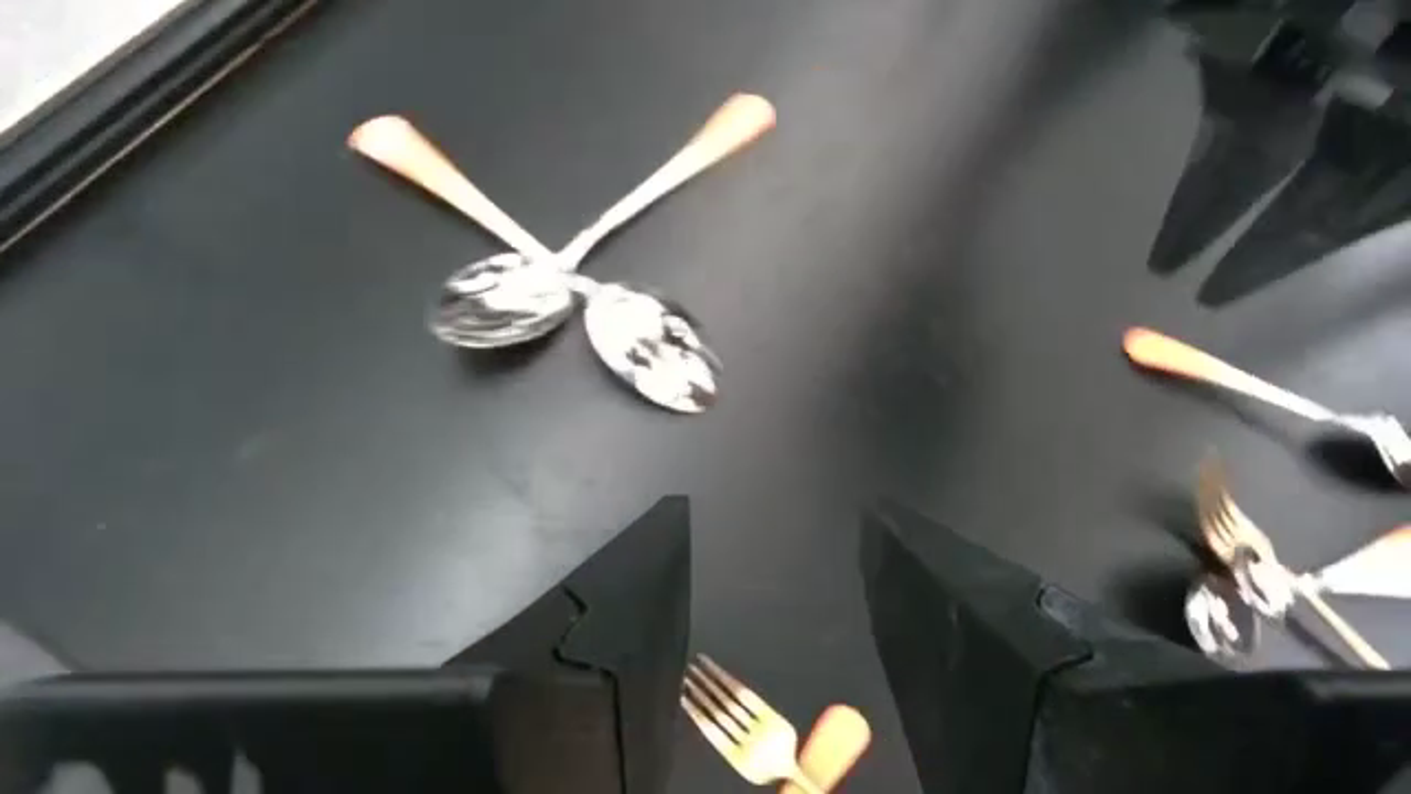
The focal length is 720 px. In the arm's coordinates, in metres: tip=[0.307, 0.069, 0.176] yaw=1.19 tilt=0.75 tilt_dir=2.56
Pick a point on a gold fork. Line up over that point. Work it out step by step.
Gold fork: pixel (746, 728)
Spot straight below the gripper: (655, 626)
Error right in the image ≈ 0.035 m
Error up in the image ≈ -0.037 m
Image right, in the arm's axes = (cos(yaw), sin(yaw)) = (cos(1.19), sin(1.19)) = (0.372, 0.928)
Image up, in the arm's axes = (-sin(yaw), cos(yaw)) = (-0.928, 0.372)
Move = error right × image right + error up × image up = 0.035 × (0.372, 0.928) + (-0.037) × (-0.928, 0.372) = (0.047, 0.019) m
Target = tip + move = (0.307, 0.069) + (0.047, 0.019) = (0.354, 0.088) m
Distance to move = √(0.047² + 0.019²) = 0.051 m
Lined up to begin with (within 0.02 m)? 0.051 ≥ 0.02, so no
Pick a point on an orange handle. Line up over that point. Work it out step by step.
Orange handle: pixel (841, 737)
Spot straight below the gripper: (655, 626)
Error right in the image ≈ 0.071 m
Error up in the image ≈ -0.040 m
Image right, in the arm's axes = (cos(yaw), sin(yaw)) = (cos(1.19), sin(1.19)) = (0.372, 0.928)
Image up, in the arm's axes = (-sin(yaw), cos(yaw)) = (-0.928, 0.372)
Move = error right × image right + error up × image up = 0.071 × (0.372, 0.928) + (-0.040) × (-0.928, 0.372) = (0.064, 0.051) m
Target = tip + move = (0.307, 0.069) + (0.064, 0.051) = (0.371, 0.120) m
Distance to move = √(0.064² + 0.051²) = 0.082 m
Lined up to begin with (within 0.02 m)? 0.082 ≥ 0.02, so no
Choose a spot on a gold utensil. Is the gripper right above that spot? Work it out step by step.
Gold utensil: pixel (1237, 539)
Spot straight below the gripper: (655, 626)
Error right in the image ≈ 0.271 m
Error up in the image ≈ 0.042 m
Image right, in the arm's axes = (cos(yaw), sin(yaw)) = (cos(1.19), sin(1.19)) = (0.372, 0.928)
Image up, in the arm's axes = (-sin(yaw), cos(yaw)) = (-0.928, 0.372)
Move = error right × image right + error up × image up = 0.271 × (0.372, 0.928) + 0.042 × (-0.928, 0.372) = (0.062, 0.267) m
Target = tip + move = (0.307, 0.069) + (0.062, 0.267) = (0.369, 0.336) m
Distance to move = √(0.062² + 0.267²) = 0.274 m
Lined up (within 0.02 m)? 0.274 ≥ 0.02, so no
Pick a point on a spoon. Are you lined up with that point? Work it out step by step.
Spoon: pixel (1162, 353)
Spot straight below the gripper: (655, 626)
Error right in the image ≈ 0.249 m
Error up in the image ≈ 0.132 m
Image right, in the arm's axes = (cos(yaw), sin(yaw)) = (cos(1.19), sin(1.19)) = (0.372, 0.928)
Image up, in the arm's axes = (-sin(yaw), cos(yaw)) = (-0.928, 0.372)
Move = error right × image right + error up × image up = 0.249 × (0.372, 0.928) + 0.132 × (-0.928, 0.372) = (-0.030, 0.280) m
Target = tip + move = (0.307, 0.069) + (-0.030, 0.280) = (0.277, 0.349) m
Distance to move = √((-0.030)² + 0.280²) = 0.282 m
Lined up (within 0.02 m)? 0.282 ≥ 0.02, so no
